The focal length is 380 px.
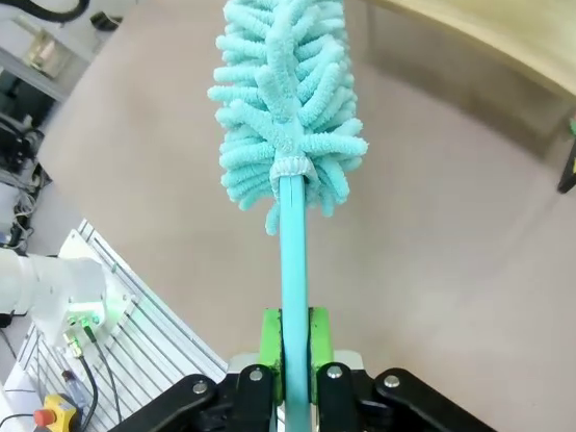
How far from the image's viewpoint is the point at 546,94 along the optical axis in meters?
0.38

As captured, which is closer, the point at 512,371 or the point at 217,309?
the point at 512,371

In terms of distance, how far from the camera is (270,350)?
0.12 m

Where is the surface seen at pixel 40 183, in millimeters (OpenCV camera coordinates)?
(-1435, -191, 1842)

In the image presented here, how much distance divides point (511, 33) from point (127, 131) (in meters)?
0.55

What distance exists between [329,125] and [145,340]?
0.62 m

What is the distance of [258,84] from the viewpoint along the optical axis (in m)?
0.13

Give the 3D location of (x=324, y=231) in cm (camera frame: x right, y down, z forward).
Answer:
(4.3, 1.8, 43.3)

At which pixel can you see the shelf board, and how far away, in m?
(485, 24), 0.263 m

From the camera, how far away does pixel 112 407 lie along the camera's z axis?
621 mm

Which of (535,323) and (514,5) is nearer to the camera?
(514,5)

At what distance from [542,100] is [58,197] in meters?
2.10

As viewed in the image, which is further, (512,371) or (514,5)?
(512,371)

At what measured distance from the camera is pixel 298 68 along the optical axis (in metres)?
0.14

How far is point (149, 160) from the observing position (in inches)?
21.12

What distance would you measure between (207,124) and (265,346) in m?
0.45

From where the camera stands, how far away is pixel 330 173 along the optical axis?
14.4 cm

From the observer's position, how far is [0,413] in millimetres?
579
